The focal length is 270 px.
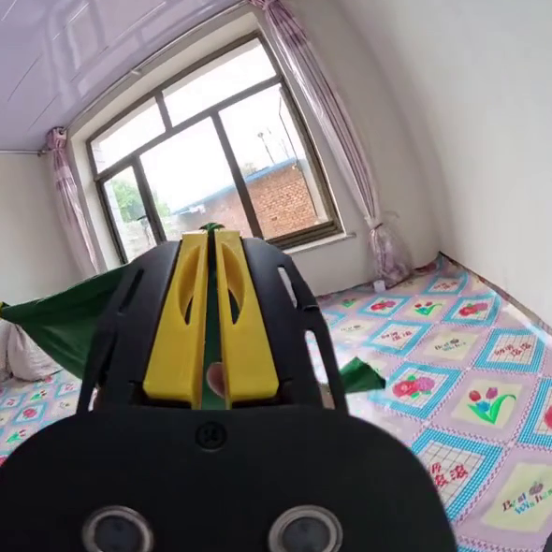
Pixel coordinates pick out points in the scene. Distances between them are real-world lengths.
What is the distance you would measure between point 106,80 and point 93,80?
0.135 meters

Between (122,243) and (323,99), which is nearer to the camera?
(323,99)

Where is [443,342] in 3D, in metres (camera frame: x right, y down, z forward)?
(0.748, 0.307, 1.058)

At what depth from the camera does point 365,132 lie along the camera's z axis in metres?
1.666

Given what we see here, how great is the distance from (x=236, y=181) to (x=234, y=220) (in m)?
0.339

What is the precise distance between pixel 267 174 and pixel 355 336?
144.5cm

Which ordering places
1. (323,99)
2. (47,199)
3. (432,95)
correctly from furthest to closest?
(47,199), (323,99), (432,95)

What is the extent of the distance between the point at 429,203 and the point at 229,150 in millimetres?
1665

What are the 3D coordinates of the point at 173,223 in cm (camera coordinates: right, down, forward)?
(-99.3, -50.8, 240.4)

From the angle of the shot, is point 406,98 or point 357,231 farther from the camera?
point 357,231

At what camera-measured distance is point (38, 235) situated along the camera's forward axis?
7.224 ft

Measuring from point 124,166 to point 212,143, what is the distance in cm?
104.9

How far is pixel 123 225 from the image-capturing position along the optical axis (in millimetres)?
2539

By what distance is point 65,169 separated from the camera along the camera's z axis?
2.135m

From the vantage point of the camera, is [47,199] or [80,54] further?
[47,199]

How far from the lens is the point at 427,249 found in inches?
72.78

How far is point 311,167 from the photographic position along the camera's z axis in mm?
1998

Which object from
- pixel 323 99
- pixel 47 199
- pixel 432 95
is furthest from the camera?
pixel 47 199

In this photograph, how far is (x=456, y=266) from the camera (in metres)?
1.585

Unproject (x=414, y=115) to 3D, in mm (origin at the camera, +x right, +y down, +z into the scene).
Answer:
(930, -954, 1391)

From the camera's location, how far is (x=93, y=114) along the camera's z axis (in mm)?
1959

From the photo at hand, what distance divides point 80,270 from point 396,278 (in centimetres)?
312.4

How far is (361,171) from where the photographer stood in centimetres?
170.1
